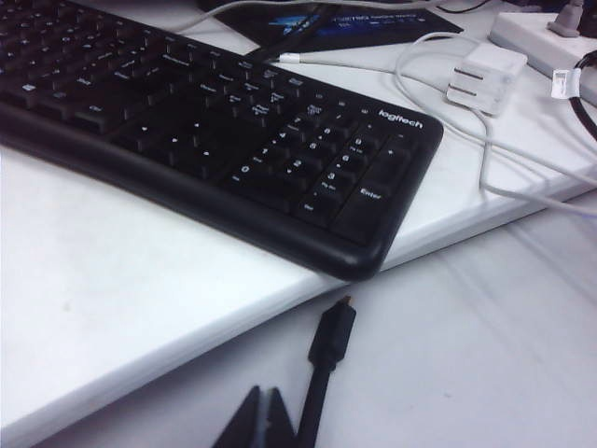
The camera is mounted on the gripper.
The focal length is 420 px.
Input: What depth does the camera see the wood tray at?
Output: Wood tray not found.
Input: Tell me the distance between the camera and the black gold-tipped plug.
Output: Around 0.192 meters.
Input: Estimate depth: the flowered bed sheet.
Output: No flowered bed sheet in this image.
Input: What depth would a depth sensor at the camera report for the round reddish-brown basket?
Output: Not visible.
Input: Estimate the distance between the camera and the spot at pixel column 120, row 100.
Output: Around 0.232 meters.
